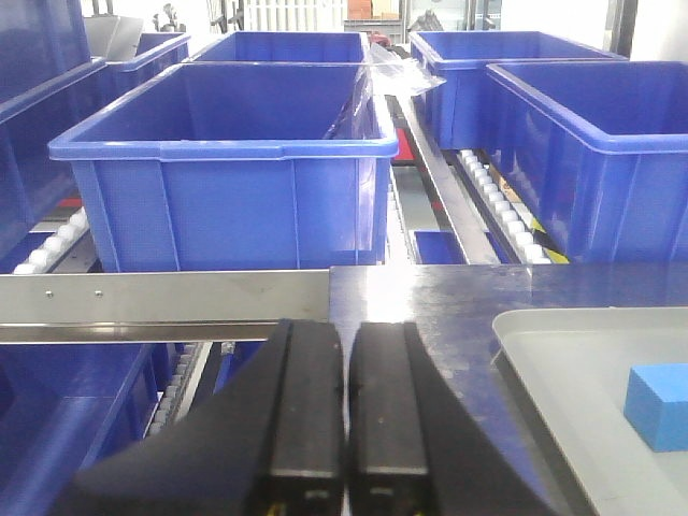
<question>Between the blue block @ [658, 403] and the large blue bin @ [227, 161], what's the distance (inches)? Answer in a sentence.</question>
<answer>The Euclidean distance from the blue block @ [658, 403] to the large blue bin @ [227, 161] measures 15.9 in.</answer>
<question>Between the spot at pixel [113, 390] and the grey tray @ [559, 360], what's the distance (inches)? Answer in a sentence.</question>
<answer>The Euclidean distance from the spot at pixel [113, 390] to the grey tray @ [559, 360] measures 37.0 in.</answer>
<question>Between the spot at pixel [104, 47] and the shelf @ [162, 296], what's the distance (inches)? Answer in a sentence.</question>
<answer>The Euclidean distance from the spot at pixel [104, 47] to the shelf @ [162, 296] measures 29.4 in.</answer>
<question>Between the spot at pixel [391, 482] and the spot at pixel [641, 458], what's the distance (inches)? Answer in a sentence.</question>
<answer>The Euclidean distance from the spot at pixel [391, 482] to the spot at pixel [641, 458] measures 11.5 in.</answer>
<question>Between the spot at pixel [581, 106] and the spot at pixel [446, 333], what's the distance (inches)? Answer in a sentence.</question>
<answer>The Euclidean distance from the spot at pixel [581, 106] to the spot at pixel [446, 333] measures 26.7 in.</answer>
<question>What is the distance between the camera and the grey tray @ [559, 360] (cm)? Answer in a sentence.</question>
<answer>Along the camera's viewing axis, the grey tray @ [559, 360] is 38.7 cm out.</answer>
